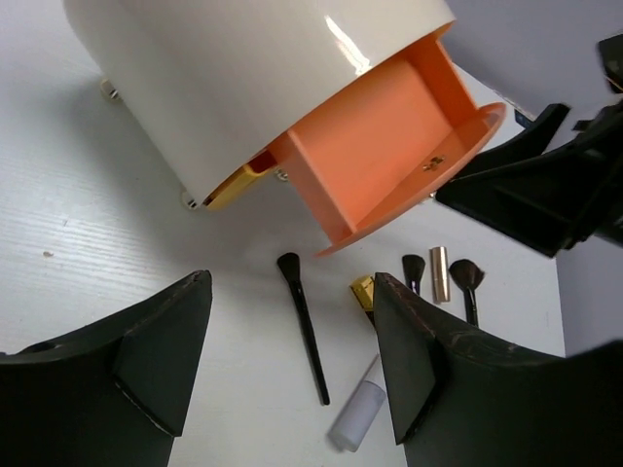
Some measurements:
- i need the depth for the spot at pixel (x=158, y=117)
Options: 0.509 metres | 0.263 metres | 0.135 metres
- 0.263 metres
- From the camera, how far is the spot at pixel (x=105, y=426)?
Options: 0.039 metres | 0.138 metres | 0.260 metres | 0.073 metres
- 0.073 metres
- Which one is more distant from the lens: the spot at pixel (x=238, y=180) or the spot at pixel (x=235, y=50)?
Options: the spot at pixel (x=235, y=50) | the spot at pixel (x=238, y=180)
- the spot at pixel (x=238, y=180)
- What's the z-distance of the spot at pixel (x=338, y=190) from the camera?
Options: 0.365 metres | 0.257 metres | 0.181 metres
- 0.257 metres
